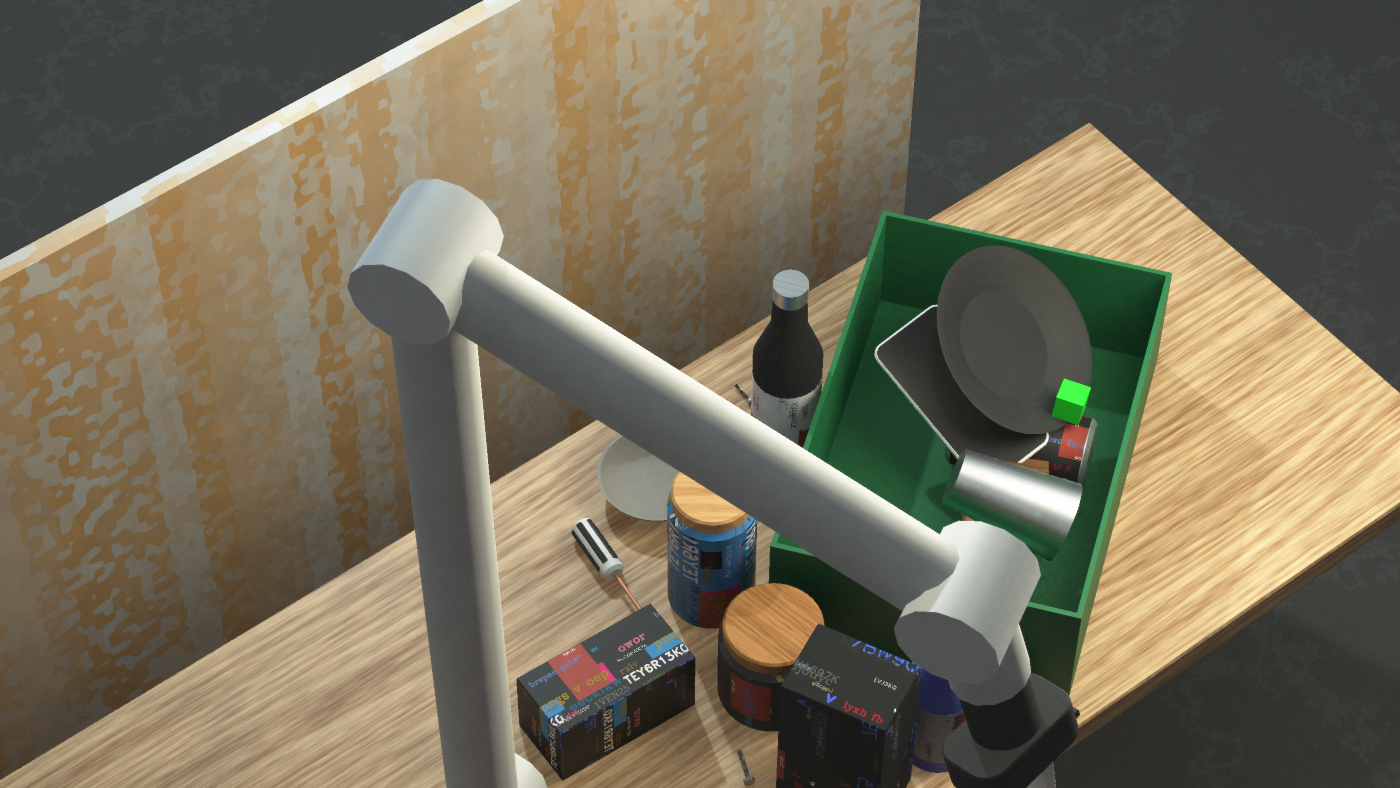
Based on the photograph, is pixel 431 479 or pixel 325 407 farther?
pixel 325 407

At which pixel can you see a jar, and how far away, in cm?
(762,650), 280.0 cm

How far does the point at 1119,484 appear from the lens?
2.929m

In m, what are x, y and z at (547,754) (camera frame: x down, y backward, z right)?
(0.295, -2.839, -0.125)

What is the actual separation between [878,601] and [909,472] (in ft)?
0.679

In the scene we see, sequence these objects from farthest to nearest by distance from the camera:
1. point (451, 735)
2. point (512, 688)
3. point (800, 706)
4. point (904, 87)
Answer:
point (904, 87) > point (512, 688) > point (800, 706) > point (451, 735)

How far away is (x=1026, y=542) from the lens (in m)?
2.891

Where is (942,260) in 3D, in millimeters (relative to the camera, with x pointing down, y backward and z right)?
(-119, -3087, 216)

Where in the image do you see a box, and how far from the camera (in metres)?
[847, 716], 2.684 metres

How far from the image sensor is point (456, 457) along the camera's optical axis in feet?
7.441

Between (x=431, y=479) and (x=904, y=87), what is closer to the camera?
(x=431, y=479)

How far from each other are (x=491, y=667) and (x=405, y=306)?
0.421 metres

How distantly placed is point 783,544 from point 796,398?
0.157 meters

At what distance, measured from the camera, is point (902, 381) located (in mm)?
2981

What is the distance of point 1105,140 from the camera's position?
129.14 inches

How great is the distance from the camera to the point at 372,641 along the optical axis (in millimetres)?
2922

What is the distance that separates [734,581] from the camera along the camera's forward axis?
2.879 metres

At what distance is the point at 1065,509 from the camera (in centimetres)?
287.6

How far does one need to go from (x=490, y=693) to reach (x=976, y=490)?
0.559m
